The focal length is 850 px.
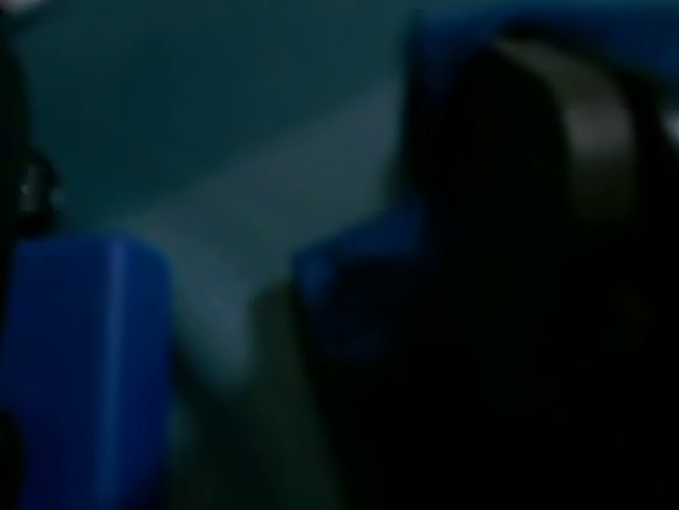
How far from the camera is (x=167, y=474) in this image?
0.258 metres

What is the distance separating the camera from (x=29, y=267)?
9.86 inches

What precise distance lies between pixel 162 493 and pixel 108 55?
0.166 meters

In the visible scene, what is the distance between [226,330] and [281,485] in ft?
0.164

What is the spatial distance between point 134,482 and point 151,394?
26mm

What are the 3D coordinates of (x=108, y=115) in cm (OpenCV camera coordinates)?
(-8.7, -5.3, 31.2)

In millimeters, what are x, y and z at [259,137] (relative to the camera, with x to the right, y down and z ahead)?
(-28, -40, 288)

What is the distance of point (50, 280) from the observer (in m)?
0.246

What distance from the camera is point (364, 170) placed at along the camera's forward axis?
27.1cm

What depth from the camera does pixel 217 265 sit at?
277 mm

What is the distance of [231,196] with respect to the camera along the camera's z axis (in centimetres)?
28.3

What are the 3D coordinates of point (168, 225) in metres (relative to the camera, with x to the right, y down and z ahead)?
(-0.059, -0.010, 0.288)

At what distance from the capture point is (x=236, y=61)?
30.0 cm

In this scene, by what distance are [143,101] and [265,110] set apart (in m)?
0.052

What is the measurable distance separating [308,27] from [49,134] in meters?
0.109

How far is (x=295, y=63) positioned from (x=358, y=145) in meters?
0.042

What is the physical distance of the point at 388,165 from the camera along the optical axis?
26.9cm

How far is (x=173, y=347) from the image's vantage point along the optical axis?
0.272 metres
